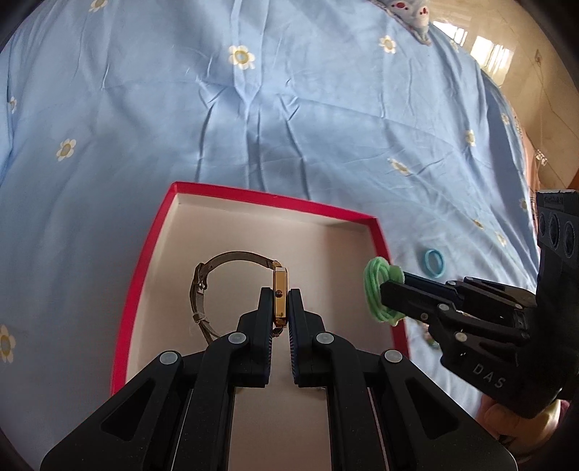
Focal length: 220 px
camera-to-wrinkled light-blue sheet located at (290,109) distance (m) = 0.321
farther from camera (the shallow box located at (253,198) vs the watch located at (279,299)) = shallow box
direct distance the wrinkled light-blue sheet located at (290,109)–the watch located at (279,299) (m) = 0.321
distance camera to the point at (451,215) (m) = 0.297
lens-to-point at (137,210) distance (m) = 0.206
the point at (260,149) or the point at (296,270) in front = point at (296,270)
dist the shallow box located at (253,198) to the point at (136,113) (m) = 0.252
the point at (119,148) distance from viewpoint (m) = 0.248
